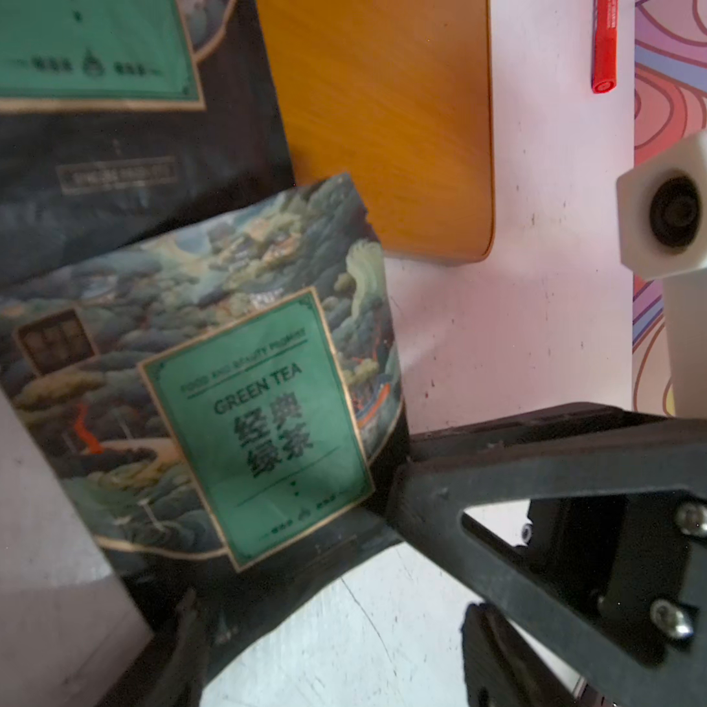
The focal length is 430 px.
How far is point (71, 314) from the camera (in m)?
0.073
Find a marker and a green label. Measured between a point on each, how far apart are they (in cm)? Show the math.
Marker: at (601, 66), depth ~ 33.0 cm
Green label: at (247, 390), depth ~ 8.9 cm
Offset across the image ~ 31.7 cm
Depth offset = 33.0 - 8.9 = 24.1 cm
Straight-line distance = sqrt(offset across the image**2 + depth offset**2) = sqrt(31.7**2 + 24.1**2) = 39.8 cm
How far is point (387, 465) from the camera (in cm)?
11.1
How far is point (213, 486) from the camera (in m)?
0.090
